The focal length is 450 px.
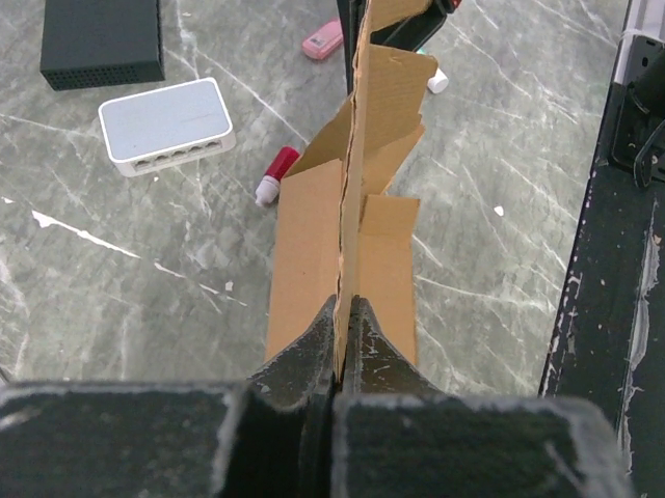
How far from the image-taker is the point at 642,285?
14.40 inches

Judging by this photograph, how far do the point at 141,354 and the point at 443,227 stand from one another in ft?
0.854

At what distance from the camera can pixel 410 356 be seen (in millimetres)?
334

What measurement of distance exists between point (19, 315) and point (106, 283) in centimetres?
6.3

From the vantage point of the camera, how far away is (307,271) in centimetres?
23.5

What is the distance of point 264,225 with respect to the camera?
1.265 ft

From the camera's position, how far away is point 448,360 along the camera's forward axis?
0.341 meters

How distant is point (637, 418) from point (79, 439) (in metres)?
0.397

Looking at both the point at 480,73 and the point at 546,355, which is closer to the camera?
the point at 546,355

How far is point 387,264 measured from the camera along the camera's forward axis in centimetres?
35.6

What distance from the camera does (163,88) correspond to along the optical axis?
0.418 m

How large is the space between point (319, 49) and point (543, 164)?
0.252m

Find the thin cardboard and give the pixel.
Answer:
[345,209]

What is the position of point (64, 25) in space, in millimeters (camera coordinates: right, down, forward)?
(-251, -211, 442)

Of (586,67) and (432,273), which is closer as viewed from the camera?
(432,273)

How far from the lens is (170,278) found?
365 millimetres

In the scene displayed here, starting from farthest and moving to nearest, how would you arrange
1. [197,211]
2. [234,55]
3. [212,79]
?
[234,55] → [212,79] → [197,211]

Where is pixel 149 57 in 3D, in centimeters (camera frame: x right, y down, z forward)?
(-16.8, -17.7, 42.8)
